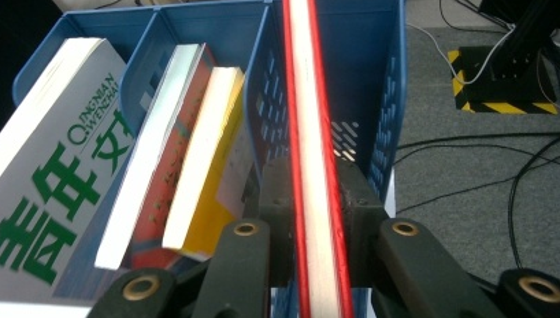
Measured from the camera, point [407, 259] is 2.4 in away.
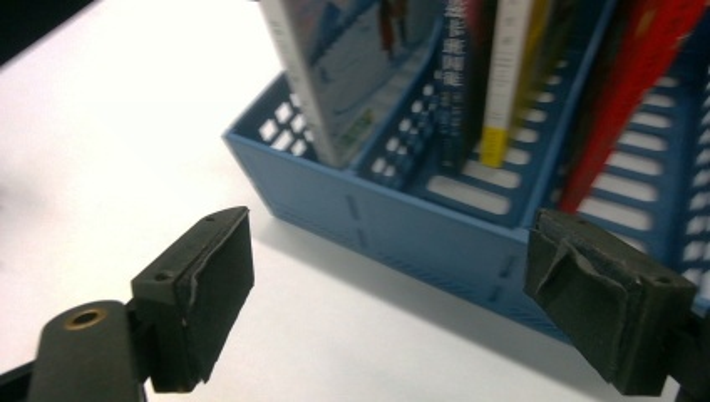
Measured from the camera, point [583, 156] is 7.9 in away.
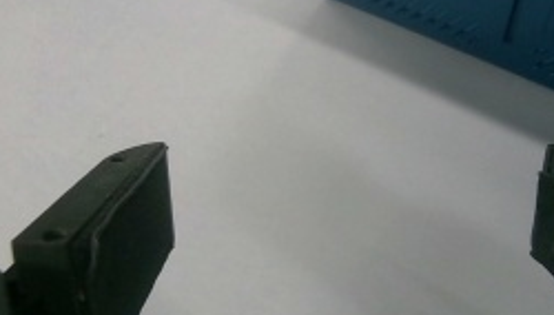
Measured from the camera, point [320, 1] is 8.6 in away.
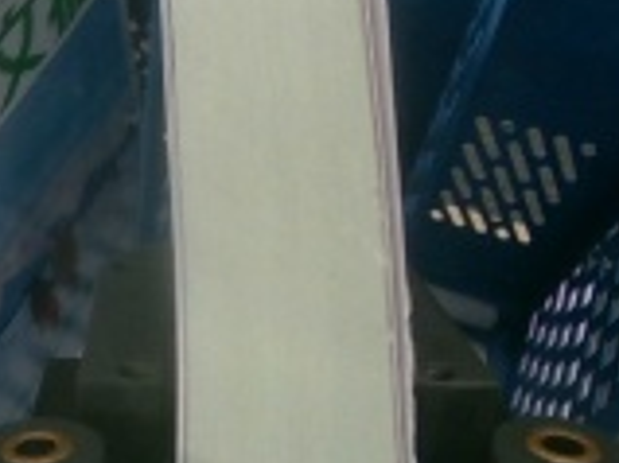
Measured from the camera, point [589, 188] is 14.9 in away.
